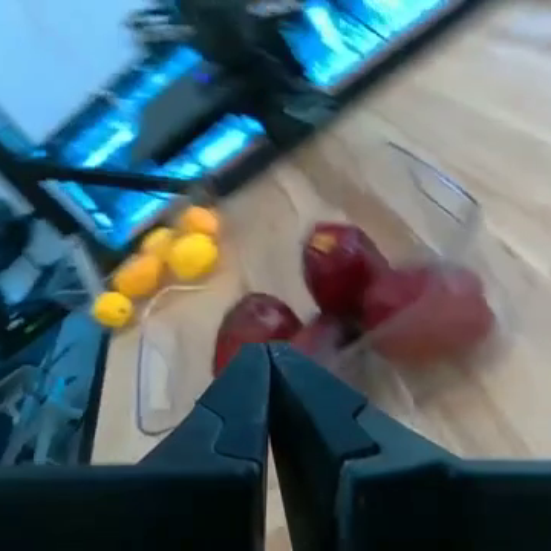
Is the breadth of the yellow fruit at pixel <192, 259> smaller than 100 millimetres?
Yes.
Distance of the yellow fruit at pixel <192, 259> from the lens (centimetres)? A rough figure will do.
64 centimetres.
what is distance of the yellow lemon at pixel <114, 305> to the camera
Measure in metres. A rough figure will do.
0.68 metres.
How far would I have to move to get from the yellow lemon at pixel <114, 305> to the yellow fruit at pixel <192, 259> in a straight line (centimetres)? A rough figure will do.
13 centimetres.
